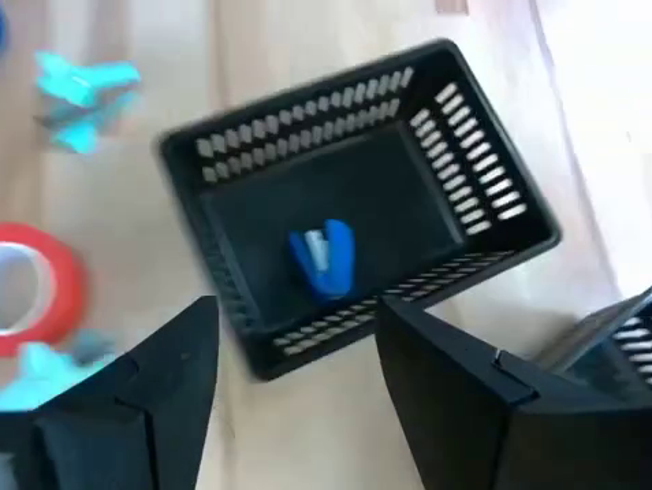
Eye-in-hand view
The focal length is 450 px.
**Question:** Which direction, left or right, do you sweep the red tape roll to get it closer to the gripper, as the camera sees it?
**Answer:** right

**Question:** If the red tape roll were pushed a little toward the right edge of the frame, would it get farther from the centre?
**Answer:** no

